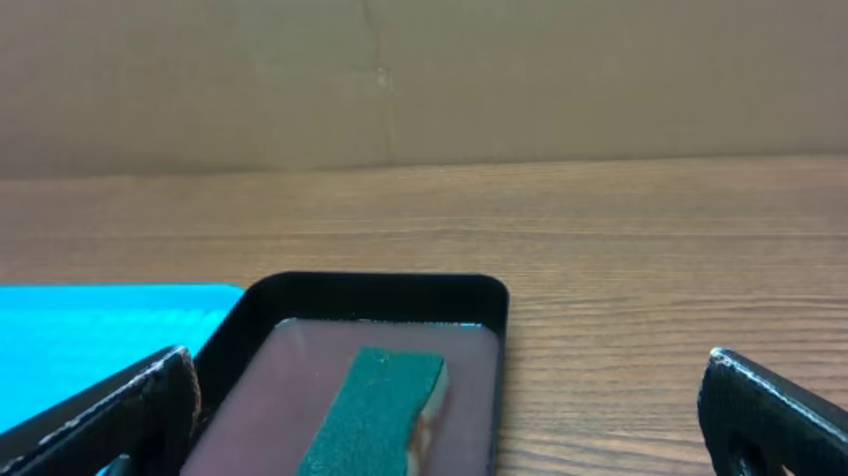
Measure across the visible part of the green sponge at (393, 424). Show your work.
Real size: about 5.7 cm
Edge pixels: (333, 403), (429, 437)
Apparent size = sqrt((429 - 333)^2 + (437 - 403)^2) = 102 px
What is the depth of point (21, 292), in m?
0.459
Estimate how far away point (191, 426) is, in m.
0.095
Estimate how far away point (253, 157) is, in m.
0.692
